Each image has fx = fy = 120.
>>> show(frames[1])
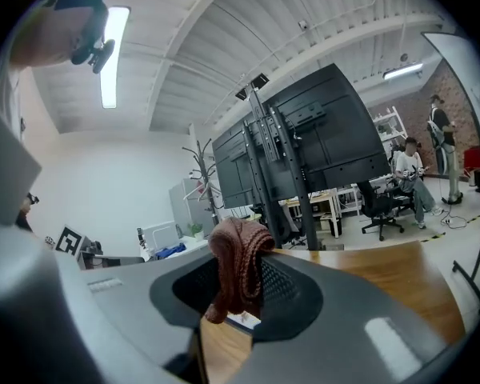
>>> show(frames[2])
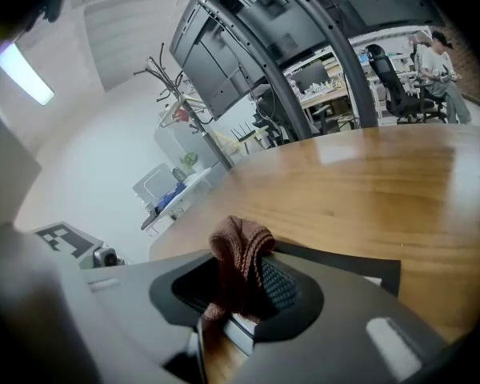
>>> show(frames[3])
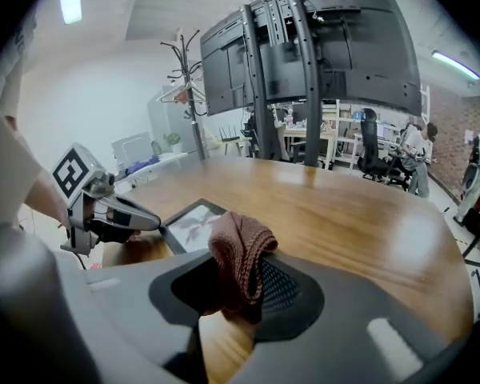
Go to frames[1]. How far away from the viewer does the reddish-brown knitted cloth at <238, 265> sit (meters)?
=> Roughly 0.09m.
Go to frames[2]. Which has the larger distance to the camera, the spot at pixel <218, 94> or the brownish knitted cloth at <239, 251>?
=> The spot at pixel <218, 94>.
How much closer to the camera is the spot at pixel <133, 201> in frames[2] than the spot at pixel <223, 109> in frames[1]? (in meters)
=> 0.86m.
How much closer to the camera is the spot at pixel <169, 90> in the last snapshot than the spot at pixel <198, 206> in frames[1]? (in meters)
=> 0.63m.
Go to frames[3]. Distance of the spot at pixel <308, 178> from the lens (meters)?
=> Roughly 0.32m.
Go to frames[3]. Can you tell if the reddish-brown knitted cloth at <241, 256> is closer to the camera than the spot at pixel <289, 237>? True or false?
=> True.
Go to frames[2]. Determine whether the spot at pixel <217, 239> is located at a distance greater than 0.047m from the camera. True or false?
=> True.
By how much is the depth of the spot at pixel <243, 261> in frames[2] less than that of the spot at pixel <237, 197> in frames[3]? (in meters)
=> 0.19m.
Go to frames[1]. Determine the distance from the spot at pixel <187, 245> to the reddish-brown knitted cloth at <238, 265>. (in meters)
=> Roughly 1.19m.
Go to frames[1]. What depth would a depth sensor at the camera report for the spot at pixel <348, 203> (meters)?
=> Roughly 2.37m.
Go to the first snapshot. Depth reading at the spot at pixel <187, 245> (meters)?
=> Roughly 1.06m.
